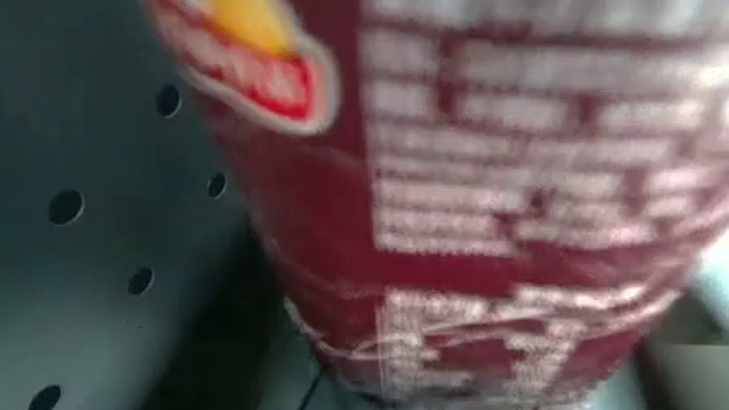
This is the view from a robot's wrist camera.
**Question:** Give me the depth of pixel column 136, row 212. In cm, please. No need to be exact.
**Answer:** 10

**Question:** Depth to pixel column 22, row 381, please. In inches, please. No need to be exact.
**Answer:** 3

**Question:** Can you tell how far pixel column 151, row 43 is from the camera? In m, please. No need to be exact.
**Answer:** 0.09

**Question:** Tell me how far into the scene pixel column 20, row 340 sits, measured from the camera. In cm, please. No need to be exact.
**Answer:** 8

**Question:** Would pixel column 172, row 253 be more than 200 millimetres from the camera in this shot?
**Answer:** no

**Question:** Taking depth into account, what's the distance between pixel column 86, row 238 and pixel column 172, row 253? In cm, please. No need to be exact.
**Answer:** 2

